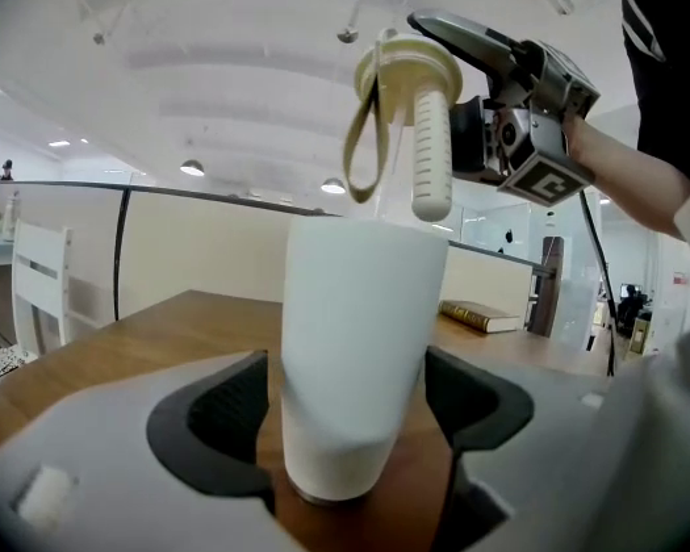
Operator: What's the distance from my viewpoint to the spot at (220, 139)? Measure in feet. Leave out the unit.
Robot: 11.9
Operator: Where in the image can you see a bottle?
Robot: (359, 358)
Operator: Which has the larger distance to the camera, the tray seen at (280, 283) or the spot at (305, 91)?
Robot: can't see any tray
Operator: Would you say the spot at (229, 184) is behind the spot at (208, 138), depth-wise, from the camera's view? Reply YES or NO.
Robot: YES
